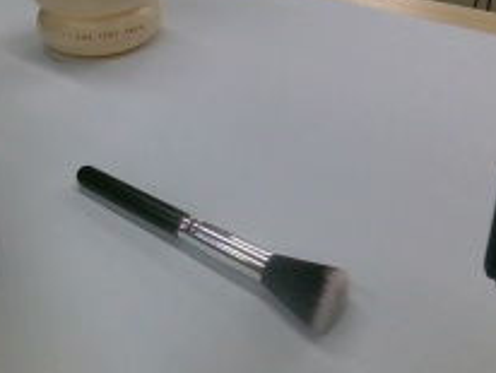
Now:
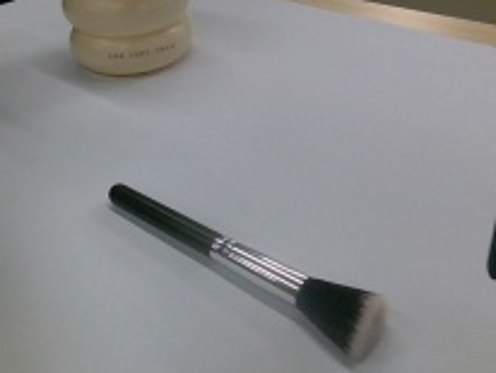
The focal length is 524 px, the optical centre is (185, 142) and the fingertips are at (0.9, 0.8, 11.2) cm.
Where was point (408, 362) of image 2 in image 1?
[370, 334]
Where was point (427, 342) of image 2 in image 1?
[389, 315]
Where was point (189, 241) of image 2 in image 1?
[157, 222]
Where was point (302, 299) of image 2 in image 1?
[267, 276]
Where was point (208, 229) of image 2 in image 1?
[176, 210]
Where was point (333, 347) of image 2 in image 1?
[297, 321]
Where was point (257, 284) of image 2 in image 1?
[224, 262]
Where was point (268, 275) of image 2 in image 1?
[235, 253]
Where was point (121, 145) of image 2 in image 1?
[89, 127]
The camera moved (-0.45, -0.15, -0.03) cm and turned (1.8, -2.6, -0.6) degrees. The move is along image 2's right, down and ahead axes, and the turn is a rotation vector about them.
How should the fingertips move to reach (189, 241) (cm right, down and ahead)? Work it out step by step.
Same point in image 1: (157, 222)
Lens distortion: small
With the camera's turn undone = (157, 222) rotated by (-1.8, 2.6, 0.6) degrees = (180, 239)
Disparity in x = 180 - 189 = -9 px, too small to triangulate
Estimated depth ≈ 24.2 cm
Right of the camera = (x - centre x) × depth / focal length = (189 - 185) × 24.2 / 524 = 0.2 cm
Down from the camera = (y - centre y) × depth / focal length = (241 - 142) × 24.2 / 524 = 4.6 cm
Offset = (right, down, depth) - fingertips = (0.2, 4.6, 24.2) - (0.9, 0.8, 11.2) = (-0.7, 3.8, 13.0) cm
Is that point where the fingertips would close? no
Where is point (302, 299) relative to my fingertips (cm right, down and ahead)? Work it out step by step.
Same point in image 1: (267, 276)
Lens distortion: small
With the camera's turn undone = (267, 276) rotated by (-1.8, 2.6, 0.6) degrees = (291, 296)
Disparity in x = 291 - 302 = -11 px
Pixels from centre = 291 - 185 = 106 px
Depth = (focal length × move right - pixels from centre × move ahead) / disparity = (524 × (-0.45) - 106 × (-0.03)) / (-11) = (-235.8 - (-3.18)) / (-11) = -232.62 / (-11) = 21.1 cm
Right of the camera = (x - centre x) × depth / focal length = (302 - 185) × 21.1 / 524 = 4.7 cm
Down from the camera = (y - centre y) × depth / focal length = (299 - 142) × 21.1 / 524 = 6.3 cm
Offset = (right, down, depth) - fingertips = (4.7, 6.3, 21.1) - (0.9, 0.8, 11.2) = (3.8, 5.5, 9.9) cm
Is that point where the fingertips would close? no
